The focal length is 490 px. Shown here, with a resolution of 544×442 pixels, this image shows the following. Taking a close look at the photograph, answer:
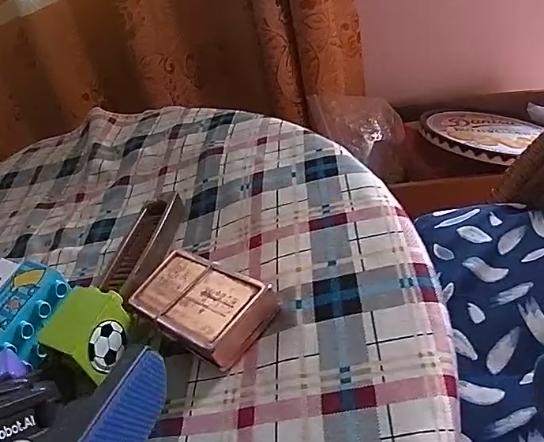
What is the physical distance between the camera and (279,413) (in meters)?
0.175

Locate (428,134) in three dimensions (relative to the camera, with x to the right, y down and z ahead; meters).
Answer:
(0.232, -0.130, 0.691)

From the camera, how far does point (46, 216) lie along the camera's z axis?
370 millimetres

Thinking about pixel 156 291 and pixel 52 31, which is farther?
pixel 52 31

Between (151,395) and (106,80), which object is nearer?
(151,395)

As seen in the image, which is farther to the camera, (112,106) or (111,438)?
(112,106)

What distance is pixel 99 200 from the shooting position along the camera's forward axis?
36.1 cm

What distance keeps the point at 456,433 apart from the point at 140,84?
0.652 meters

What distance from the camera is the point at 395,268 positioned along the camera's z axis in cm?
21.6

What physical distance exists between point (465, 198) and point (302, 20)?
32.7cm

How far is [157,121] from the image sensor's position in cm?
43.2

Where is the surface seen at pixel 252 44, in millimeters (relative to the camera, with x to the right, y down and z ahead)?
(-33, -250, 661)

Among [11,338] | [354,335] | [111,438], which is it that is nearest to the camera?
[111,438]

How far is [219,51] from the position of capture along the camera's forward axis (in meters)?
0.705

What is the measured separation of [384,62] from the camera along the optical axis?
81.7 cm

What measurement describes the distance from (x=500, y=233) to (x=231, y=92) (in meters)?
0.527

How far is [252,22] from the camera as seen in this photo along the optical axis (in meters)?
0.636

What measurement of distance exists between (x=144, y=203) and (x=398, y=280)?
0.201 m

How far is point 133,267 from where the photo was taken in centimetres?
26.8

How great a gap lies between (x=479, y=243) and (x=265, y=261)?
0.153m

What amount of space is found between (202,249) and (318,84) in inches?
17.70

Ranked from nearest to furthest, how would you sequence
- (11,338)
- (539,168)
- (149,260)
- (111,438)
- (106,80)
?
(111,438) < (11,338) < (149,260) < (539,168) < (106,80)

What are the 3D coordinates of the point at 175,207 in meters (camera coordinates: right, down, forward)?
(-0.062, -0.008, 0.308)
